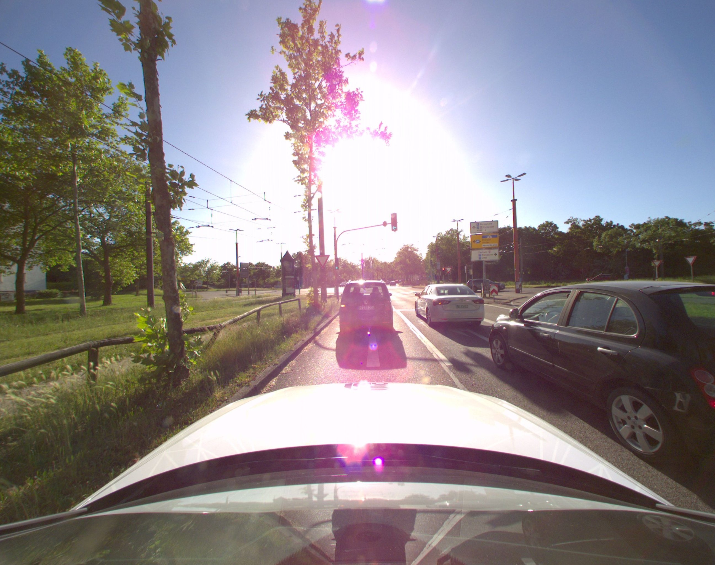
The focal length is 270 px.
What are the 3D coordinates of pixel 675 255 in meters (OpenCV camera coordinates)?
(61.57, -4.84, 52.71)

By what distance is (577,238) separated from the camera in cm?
6397

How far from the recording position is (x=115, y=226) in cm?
2416

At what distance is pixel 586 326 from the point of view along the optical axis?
318cm

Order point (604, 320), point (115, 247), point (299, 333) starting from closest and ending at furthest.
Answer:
point (604, 320), point (299, 333), point (115, 247)

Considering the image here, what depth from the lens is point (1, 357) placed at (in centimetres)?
580

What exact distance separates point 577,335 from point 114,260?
38464mm

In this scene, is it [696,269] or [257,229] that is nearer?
[257,229]

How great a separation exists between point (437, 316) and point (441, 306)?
0.35m

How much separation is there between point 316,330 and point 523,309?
5496mm

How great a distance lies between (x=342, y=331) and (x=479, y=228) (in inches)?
714

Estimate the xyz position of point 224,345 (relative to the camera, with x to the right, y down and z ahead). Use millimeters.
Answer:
(-2521, 1163, 4903)

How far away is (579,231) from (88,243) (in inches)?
3348

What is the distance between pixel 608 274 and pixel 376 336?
62124 mm

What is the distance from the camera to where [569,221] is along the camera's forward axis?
2488 inches

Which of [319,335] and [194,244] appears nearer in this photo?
[319,335]

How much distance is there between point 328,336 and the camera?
7779 millimetres

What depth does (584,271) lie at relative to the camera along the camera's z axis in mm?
60094

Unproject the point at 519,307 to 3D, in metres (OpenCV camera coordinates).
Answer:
(2.52, 0.42, 4.29)

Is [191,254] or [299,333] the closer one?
[299,333]

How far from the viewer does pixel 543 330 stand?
11.4 feet

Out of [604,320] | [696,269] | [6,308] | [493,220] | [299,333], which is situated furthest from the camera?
[696,269]

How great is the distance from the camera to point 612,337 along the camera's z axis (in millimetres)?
2611
